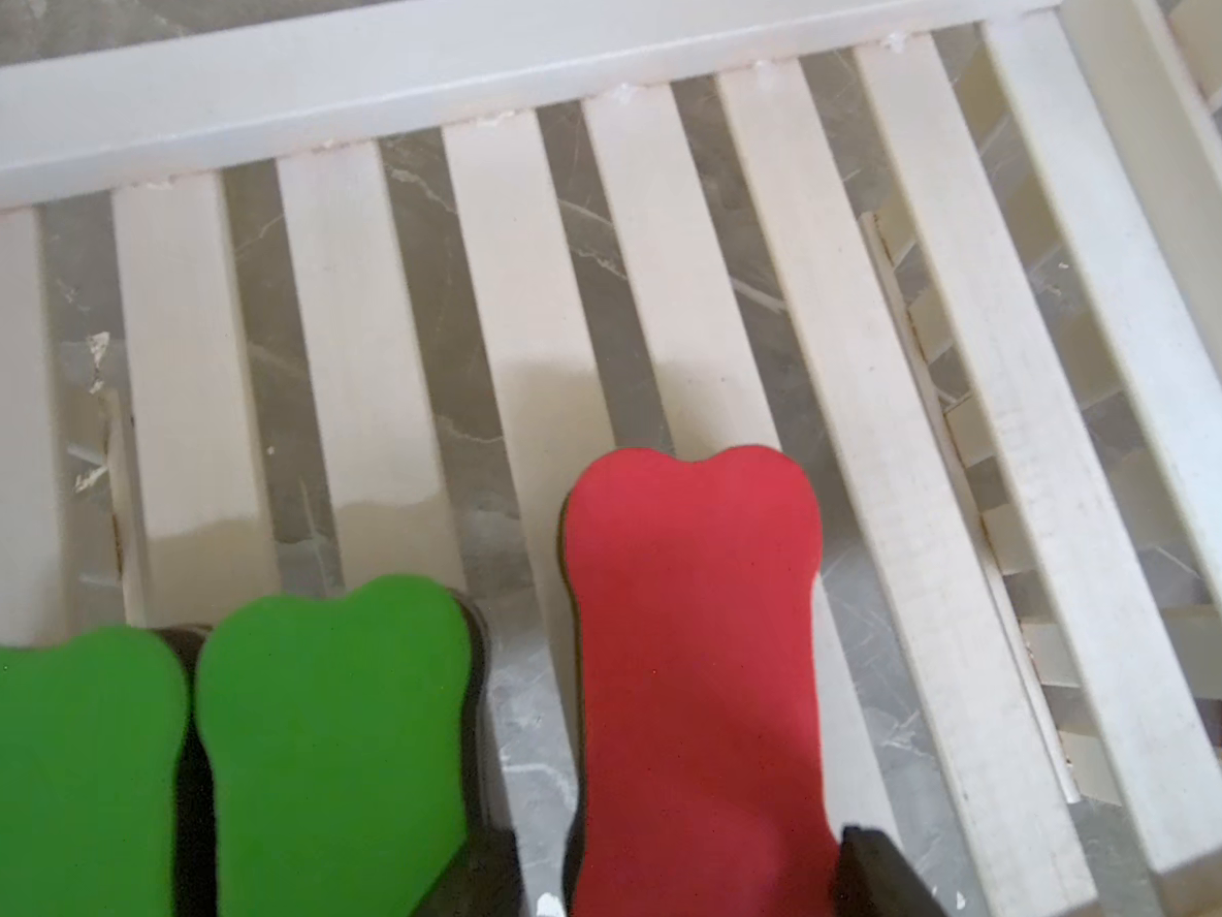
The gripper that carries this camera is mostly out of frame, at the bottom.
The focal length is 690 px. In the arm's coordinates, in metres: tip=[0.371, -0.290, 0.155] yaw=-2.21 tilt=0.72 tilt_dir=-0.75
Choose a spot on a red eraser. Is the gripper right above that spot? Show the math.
Red eraser: pixel (690, 540)
Going straight down, the gripper lands at: (664, 867)
Gap right in the image ≈ 0.003 m
Gap up in the image ≈ 0.042 m
Image right, in the arm's axes = (cos(yaw), sin(yaw)) = (cos(-2.21), sin(-2.21)) = (-0.597, -0.803)
Image up, in the arm's axes = (-sin(yaw), cos(yaw)) = (0.803, -0.597)
Move = gap right · image right + gap up · image up = 0.003 · (-0.597, -0.803) + 0.042 · (0.803, -0.597) = (0.032, -0.027) m
Target = tip + move = (0.371, -0.290) + (0.032, -0.027) = (0.403, -0.317) m
Length of the move = √(0.032² + (-0.027)²) = 0.042 m
Lined up (within 0.02 m)? 0.042 ≥ 0.02, so no
